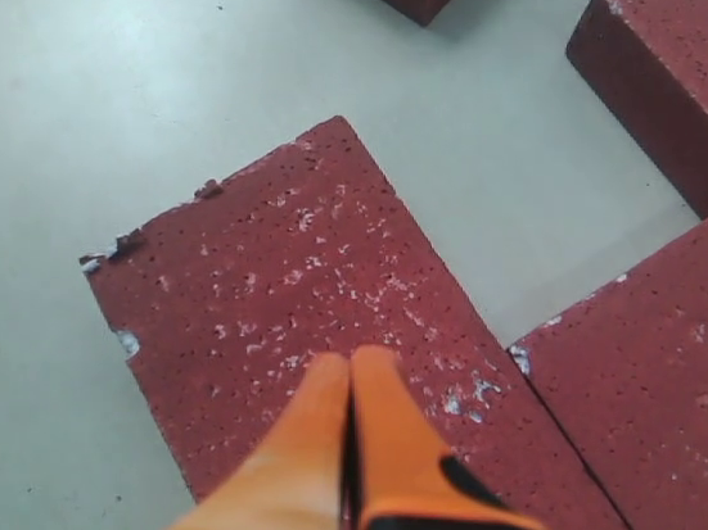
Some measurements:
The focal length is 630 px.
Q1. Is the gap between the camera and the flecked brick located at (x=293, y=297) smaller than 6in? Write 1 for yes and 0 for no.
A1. 0

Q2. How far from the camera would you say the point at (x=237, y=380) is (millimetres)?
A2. The depth is 231mm.

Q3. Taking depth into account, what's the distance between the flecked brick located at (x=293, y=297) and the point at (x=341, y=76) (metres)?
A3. Straight line: 0.133m.

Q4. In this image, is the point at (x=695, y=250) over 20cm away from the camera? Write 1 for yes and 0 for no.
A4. 1

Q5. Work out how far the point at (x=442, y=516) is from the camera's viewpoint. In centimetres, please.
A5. The depth is 6.9cm.

